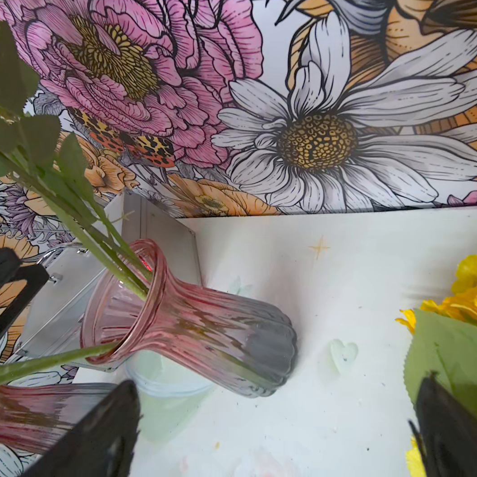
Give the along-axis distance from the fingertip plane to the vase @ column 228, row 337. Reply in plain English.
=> 0.158 m in the pointing direction.
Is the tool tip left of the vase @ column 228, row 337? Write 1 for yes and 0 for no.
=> 0
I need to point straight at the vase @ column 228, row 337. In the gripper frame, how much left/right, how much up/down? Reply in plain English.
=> Shift 0.049 m left and 0.145 m down.
